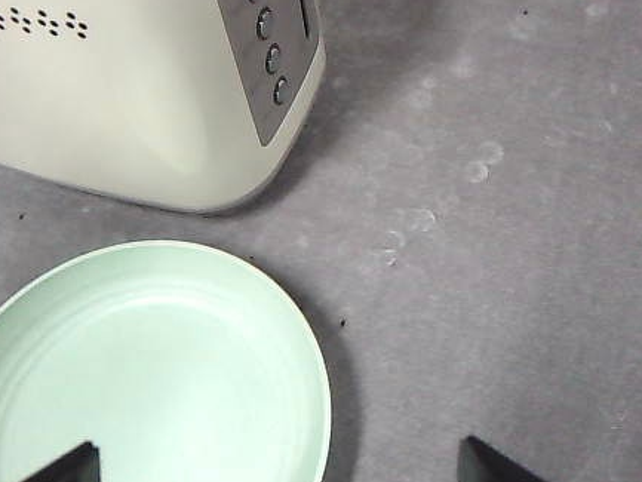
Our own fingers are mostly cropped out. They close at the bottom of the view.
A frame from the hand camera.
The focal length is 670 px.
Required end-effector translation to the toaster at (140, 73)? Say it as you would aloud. two inches left; two inches up; eight inches forward
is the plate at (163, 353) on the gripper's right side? no
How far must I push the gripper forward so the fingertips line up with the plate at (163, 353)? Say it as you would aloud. nine inches
